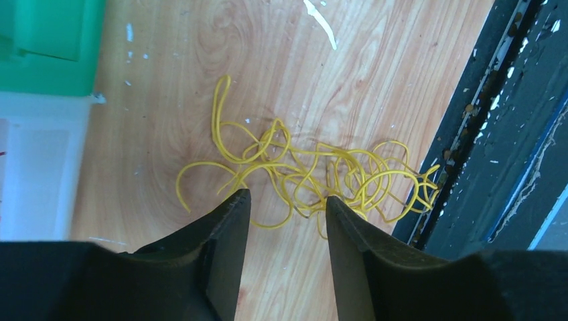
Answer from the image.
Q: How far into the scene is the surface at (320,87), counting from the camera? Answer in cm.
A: 18.5 cm
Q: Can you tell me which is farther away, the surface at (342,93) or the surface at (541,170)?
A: the surface at (541,170)
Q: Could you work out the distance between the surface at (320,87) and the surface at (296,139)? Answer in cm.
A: 3.7 cm
